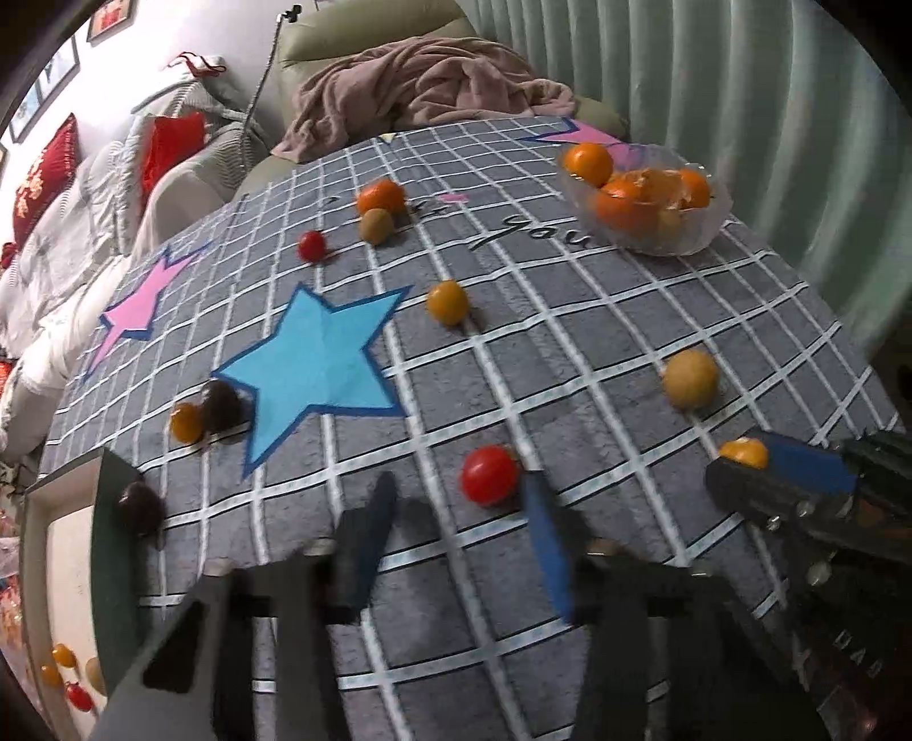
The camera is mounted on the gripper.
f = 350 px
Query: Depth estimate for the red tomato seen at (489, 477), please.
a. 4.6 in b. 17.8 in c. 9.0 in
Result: a
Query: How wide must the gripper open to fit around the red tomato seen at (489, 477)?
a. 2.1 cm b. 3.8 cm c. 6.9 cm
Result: a
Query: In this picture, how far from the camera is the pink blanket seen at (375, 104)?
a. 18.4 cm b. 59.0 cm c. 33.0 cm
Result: b
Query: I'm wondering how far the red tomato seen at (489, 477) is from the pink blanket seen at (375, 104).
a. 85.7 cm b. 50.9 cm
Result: a
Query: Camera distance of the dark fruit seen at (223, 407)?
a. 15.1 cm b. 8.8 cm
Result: a
